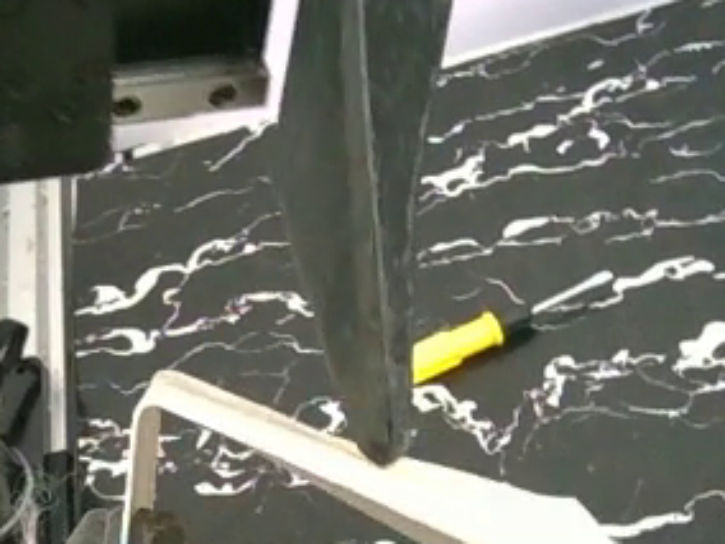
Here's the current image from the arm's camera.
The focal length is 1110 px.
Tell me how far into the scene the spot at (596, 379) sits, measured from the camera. 61 cm.
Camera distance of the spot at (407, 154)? 18 cm.
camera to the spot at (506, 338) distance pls 63 cm.
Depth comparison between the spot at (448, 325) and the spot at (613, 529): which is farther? The spot at (448, 325).
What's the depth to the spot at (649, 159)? 69 cm.
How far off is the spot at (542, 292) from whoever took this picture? 65 cm.
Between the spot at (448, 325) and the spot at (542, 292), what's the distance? 6 cm.
